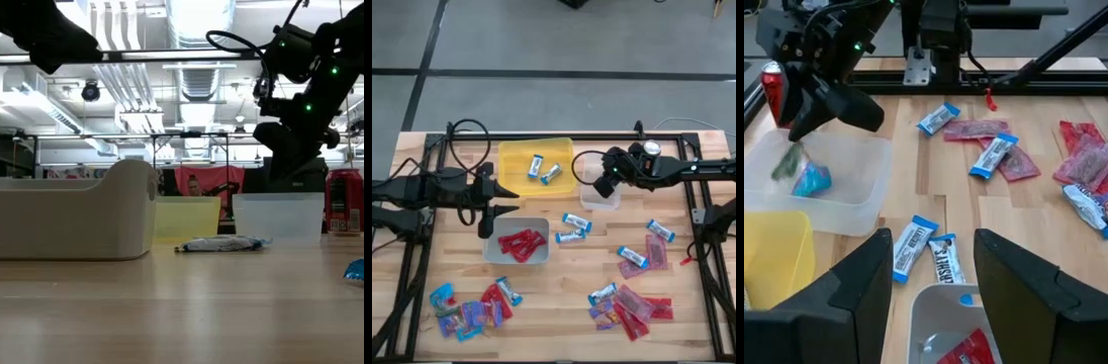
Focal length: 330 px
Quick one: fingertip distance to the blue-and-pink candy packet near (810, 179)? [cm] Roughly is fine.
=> 37
